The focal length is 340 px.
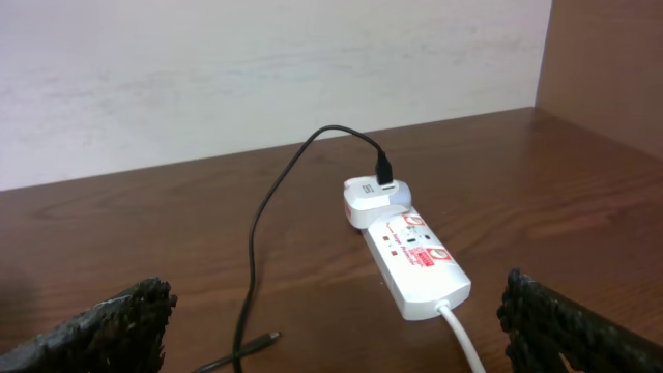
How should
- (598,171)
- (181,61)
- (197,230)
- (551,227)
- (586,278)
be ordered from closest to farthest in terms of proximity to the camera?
(586,278) → (551,227) → (197,230) → (598,171) → (181,61)

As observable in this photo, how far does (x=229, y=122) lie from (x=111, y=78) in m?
0.182

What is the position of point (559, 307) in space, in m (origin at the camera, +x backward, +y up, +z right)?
(-0.071, -0.026, 0.049)

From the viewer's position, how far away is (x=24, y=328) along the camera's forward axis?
31.4cm

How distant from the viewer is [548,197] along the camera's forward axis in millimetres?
414

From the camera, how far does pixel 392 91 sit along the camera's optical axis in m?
0.609

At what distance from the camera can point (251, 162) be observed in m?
0.574

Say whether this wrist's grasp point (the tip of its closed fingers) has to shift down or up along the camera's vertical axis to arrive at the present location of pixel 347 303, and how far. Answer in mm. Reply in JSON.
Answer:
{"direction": "down", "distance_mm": 72}

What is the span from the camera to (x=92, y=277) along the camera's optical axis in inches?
14.38

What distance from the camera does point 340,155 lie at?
56.0cm

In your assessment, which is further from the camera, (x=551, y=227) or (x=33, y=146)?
(x=33, y=146)

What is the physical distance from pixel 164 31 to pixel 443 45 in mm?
454

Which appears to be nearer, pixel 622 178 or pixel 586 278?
pixel 586 278

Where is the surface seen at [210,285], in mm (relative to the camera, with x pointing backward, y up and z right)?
(-338, -101, -118)

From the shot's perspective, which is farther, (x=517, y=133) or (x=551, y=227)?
(x=517, y=133)

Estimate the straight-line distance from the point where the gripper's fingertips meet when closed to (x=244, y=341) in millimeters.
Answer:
219

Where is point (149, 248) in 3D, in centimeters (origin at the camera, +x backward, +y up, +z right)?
(-40.0, -7.6, -21.4)

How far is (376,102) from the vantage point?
2.009 feet

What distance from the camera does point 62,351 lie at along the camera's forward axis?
64mm

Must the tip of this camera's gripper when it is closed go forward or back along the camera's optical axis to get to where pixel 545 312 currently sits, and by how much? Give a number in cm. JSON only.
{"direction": "back", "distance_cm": 2.2}

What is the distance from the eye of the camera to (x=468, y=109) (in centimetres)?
65.8

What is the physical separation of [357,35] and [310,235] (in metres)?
0.349

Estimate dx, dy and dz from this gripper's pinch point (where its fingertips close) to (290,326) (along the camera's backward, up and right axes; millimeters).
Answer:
(-192, -87, -32)

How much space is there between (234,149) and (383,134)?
0.273 metres

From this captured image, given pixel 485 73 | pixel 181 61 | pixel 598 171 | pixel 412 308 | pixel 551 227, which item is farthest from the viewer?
pixel 485 73

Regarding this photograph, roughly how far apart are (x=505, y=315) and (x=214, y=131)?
55.6 centimetres

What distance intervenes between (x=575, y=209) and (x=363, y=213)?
9.95 inches
